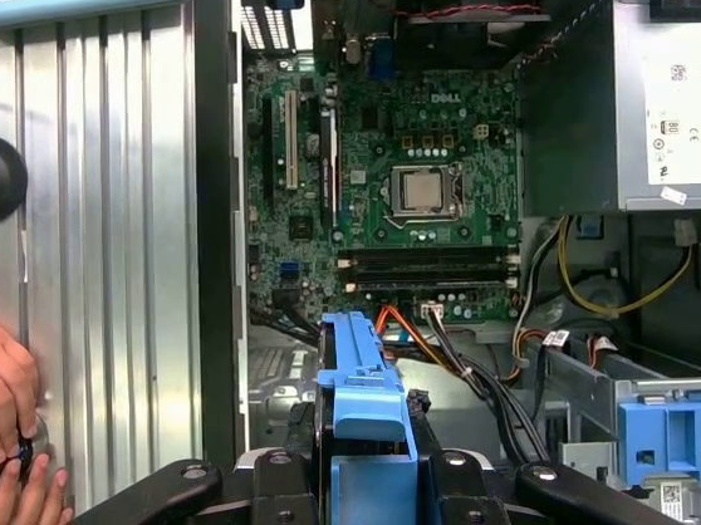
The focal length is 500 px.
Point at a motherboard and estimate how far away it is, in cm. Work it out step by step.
Pixel: (382, 180)
Edge pixels: (379, 304), (383, 78)
Span in the image = sqrt((383 - 379)**2 + (304 - 78)**2) = 226 px
Physical span ~ 20.3 cm
Distance from the camera = focal length * physical span / span in the image = 500 * 20.3 / 226 = 44.9 cm
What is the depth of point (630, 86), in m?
0.31
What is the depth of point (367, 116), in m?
0.45
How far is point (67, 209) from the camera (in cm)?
46.3
